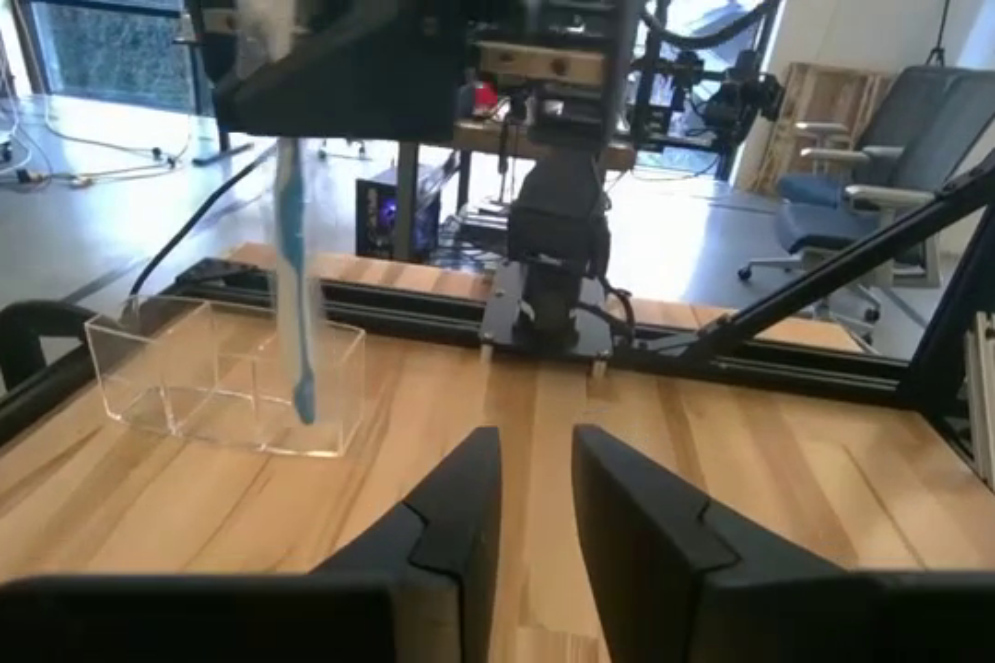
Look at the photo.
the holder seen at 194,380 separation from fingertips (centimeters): 40.8
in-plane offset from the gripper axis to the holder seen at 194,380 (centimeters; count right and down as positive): (-23.1, 12.8)
